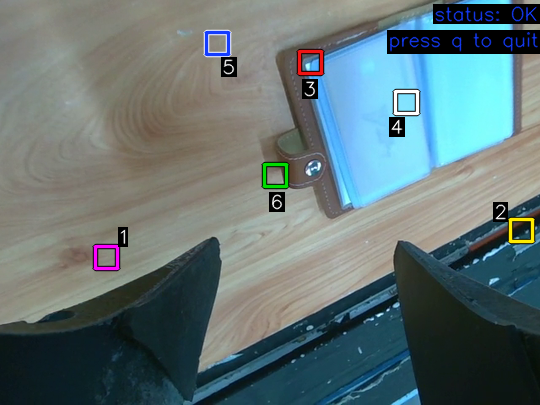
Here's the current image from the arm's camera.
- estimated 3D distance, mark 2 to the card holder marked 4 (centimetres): 20.1
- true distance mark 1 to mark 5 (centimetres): 12.6
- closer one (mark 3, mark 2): mark 3
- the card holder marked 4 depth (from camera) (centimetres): 20.8
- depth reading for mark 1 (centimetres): 20.7
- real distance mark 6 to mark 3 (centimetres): 6.6
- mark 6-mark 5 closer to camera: mark 5
